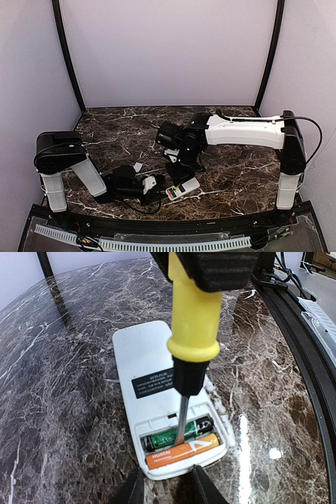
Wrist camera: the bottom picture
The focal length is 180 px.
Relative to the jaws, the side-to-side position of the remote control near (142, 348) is 1.9 cm to the left.
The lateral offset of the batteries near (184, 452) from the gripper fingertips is 0.9 cm to the right.
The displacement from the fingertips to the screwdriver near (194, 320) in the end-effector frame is 0.7 cm to the right, 8.2 cm up and 0.8 cm back.
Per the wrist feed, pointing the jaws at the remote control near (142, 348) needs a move up.
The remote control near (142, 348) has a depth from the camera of 14.0 cm.
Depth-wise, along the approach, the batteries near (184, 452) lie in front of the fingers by 0.6 cm.
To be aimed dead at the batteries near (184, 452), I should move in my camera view up.
